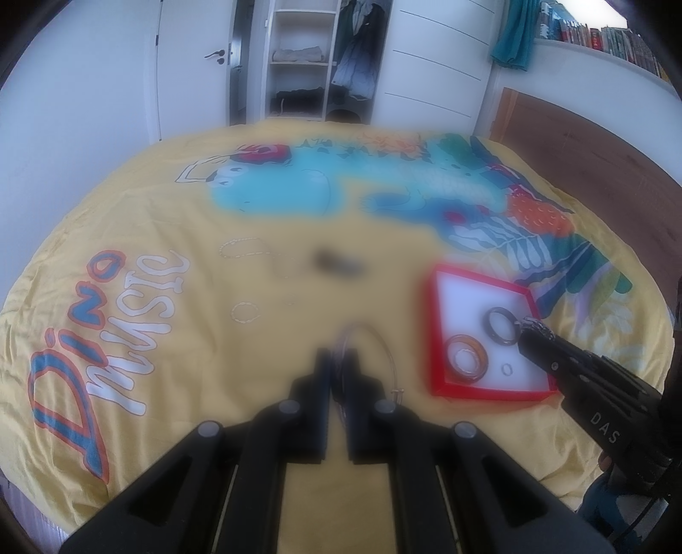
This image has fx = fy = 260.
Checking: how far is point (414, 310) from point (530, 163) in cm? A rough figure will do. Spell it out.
One hundred twenty-seven centimetres
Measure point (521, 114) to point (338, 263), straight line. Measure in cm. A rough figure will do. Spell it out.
One hundred forty-five centimetres
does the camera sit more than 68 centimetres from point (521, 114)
Yes
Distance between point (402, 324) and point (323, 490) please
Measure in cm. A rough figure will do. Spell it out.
Twenty-four centimetres
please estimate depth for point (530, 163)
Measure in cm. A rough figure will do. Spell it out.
Ninety-seven centimetres
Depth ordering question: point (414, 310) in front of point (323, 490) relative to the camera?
No
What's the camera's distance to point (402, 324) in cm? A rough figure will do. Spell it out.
Thirty-six centimetres
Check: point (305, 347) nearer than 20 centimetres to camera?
No
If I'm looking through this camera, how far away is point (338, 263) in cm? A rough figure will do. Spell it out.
Forty-three centimetres
